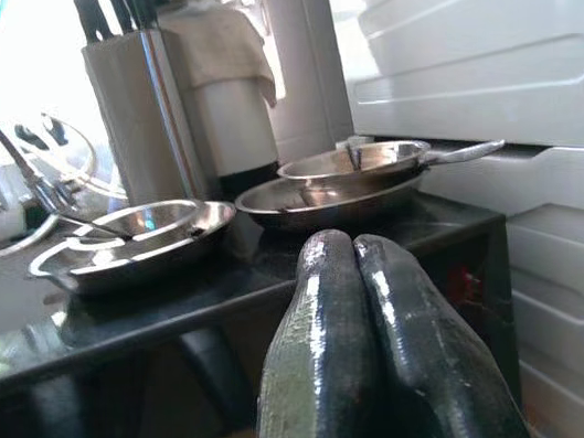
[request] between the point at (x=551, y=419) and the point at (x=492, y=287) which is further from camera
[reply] point at (x=551, y=419)
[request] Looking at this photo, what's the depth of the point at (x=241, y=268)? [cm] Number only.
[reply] 35.1
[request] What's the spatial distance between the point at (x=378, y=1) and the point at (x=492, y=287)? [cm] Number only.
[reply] 39.4
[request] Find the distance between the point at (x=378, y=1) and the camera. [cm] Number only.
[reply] 54.5
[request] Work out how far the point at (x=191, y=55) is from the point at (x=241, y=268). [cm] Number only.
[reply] 37.2
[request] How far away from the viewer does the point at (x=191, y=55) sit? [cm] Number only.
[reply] 59.8
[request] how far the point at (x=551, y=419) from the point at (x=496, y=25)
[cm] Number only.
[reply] 36.5
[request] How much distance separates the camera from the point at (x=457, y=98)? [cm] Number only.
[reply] 43.7
